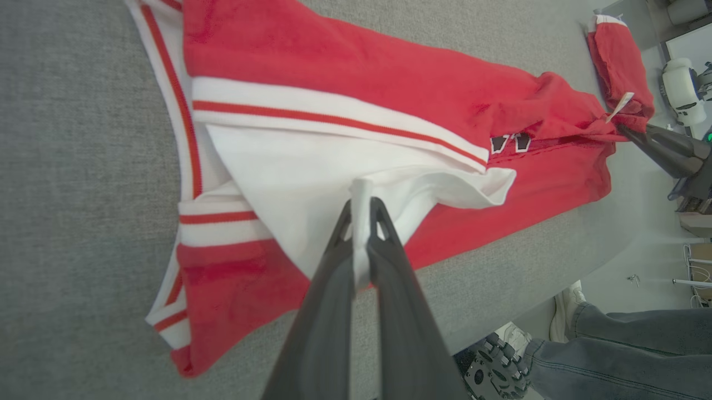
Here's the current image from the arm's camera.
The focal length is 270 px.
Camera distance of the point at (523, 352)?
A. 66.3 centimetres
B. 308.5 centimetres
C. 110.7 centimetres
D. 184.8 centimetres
A
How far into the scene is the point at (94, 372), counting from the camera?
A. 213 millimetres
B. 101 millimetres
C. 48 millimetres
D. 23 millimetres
B
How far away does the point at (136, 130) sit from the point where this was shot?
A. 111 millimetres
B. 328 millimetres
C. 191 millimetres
A
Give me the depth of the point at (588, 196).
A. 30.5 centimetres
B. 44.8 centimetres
A
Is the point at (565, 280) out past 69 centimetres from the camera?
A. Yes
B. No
B
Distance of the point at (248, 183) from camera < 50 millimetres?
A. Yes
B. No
B
